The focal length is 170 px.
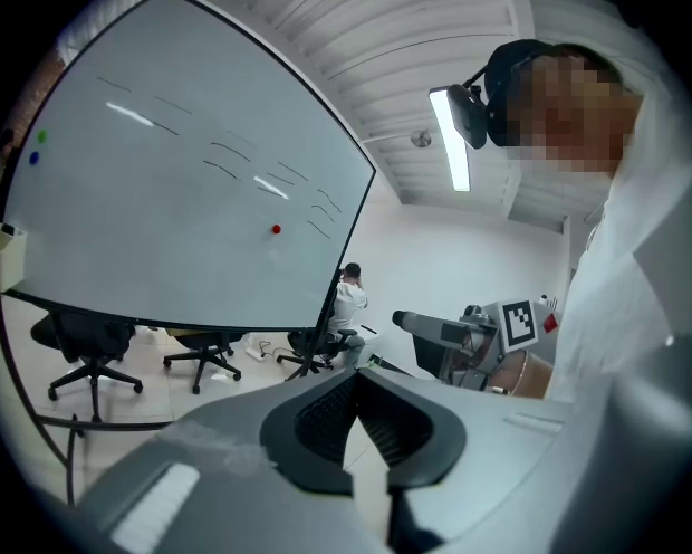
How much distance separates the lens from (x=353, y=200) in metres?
0.79

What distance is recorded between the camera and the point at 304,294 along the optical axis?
2.382 ft

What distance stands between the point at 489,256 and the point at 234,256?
110.92 inches

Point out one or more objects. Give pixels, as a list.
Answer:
- whiteboard (159, 217)

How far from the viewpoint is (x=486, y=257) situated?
1976 mm

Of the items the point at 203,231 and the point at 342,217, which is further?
the point at 342,217

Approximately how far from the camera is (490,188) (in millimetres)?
1717

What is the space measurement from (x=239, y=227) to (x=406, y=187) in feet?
9.34

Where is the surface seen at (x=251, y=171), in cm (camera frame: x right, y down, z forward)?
(-28.8, -32.3, 42.9)

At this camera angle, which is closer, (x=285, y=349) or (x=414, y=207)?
(x=285, y=349)

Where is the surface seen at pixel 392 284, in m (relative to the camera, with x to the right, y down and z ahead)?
(0.706, 0.110, 2.507)

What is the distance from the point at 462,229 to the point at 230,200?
9.294 ft

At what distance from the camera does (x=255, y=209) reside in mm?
478

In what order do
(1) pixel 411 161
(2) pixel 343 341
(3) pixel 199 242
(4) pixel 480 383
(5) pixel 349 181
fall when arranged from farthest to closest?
(1) pixel 411 161 > (2) pixel 343 341 > (5) pixel 349 181 > (3) pixel 199 242 > (4) pixel 480 383

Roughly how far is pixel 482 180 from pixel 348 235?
2.26 m

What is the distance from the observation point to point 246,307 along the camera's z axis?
0.54m

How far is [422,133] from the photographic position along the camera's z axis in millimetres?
1225

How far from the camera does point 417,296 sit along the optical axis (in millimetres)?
2301
